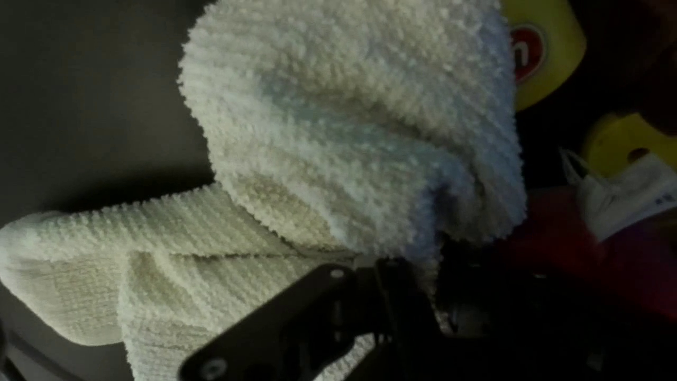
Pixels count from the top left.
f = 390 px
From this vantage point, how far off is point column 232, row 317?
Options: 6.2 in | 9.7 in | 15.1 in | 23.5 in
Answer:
6.2 in
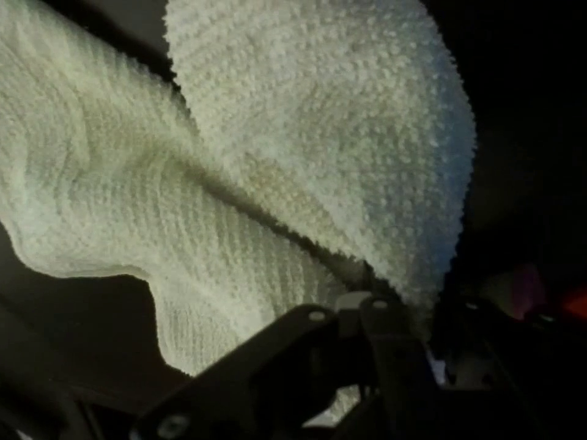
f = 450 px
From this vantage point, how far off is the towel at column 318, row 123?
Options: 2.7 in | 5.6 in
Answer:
5.6 in
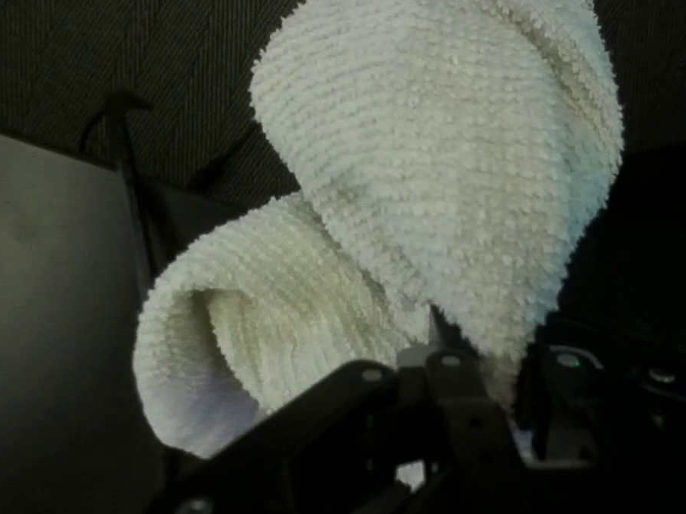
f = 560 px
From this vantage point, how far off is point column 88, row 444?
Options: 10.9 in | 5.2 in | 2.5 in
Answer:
10.9 in
